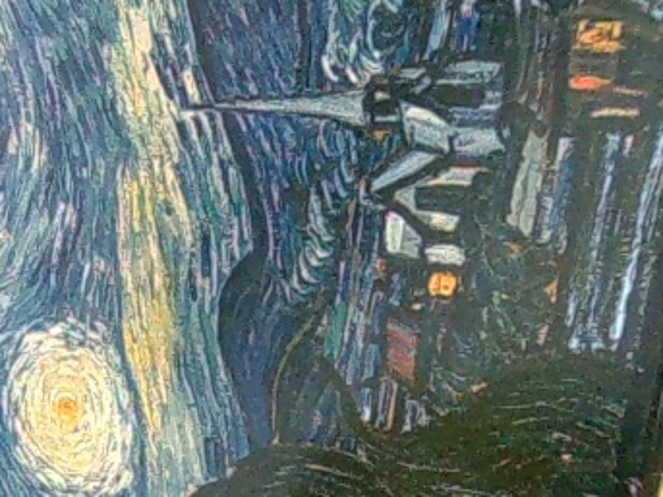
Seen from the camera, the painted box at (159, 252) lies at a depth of 5 inches.
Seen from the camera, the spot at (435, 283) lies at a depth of 4 inches.
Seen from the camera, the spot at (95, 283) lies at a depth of 5 inches.
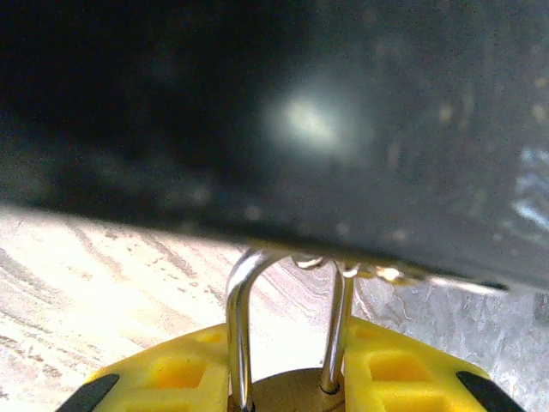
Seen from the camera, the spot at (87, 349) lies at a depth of 4 inches.
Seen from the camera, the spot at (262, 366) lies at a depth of 5 inches.
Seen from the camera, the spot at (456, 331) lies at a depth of 9 inches.
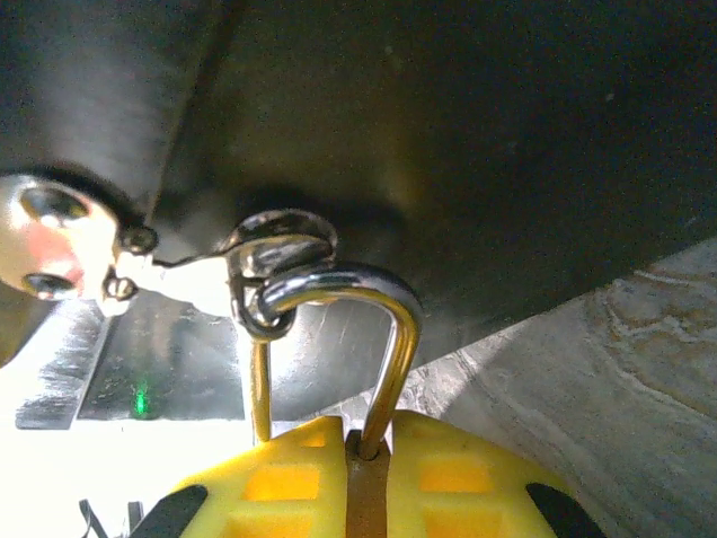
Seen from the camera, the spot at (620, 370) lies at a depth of 3 inches.
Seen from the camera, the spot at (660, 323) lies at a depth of 3 inches.
